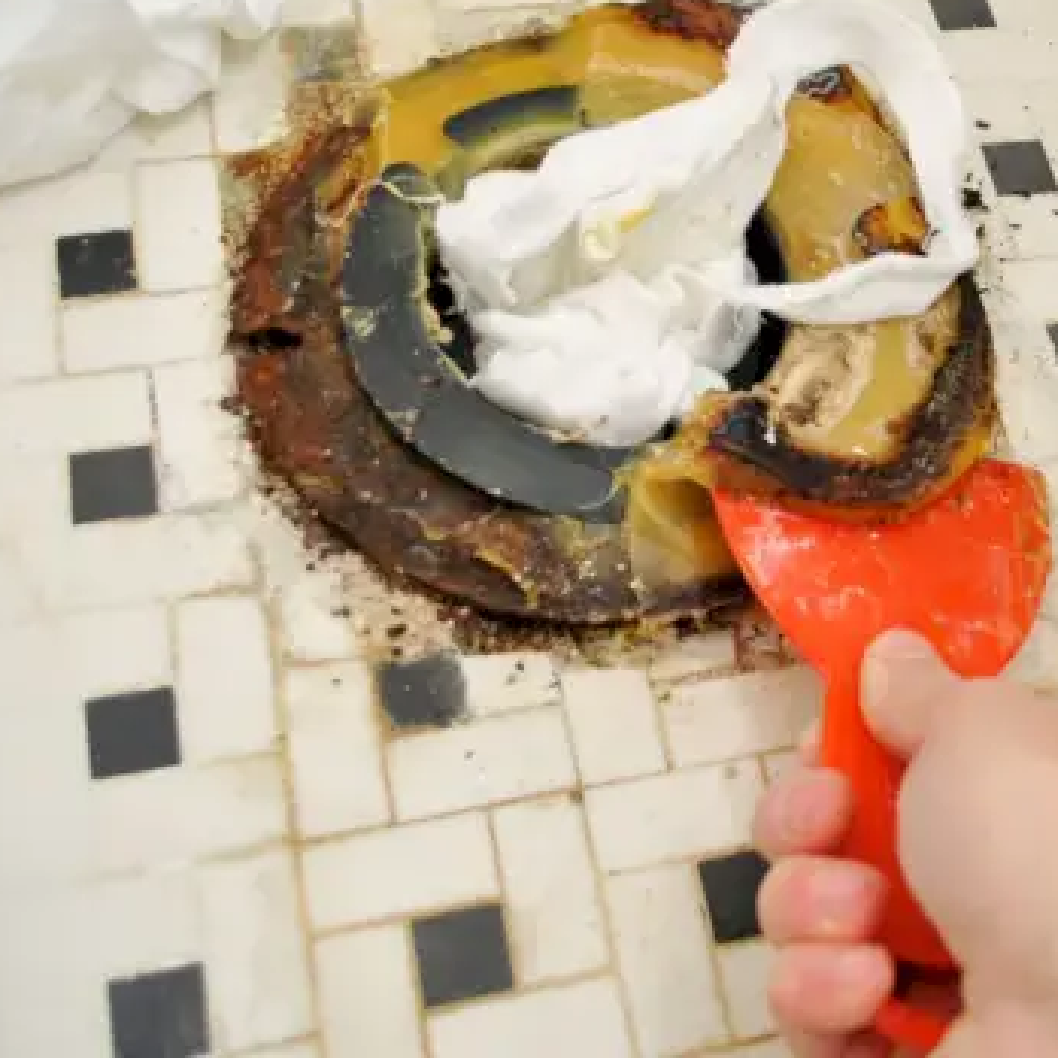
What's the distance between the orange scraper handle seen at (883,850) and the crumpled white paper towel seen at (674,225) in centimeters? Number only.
18.7
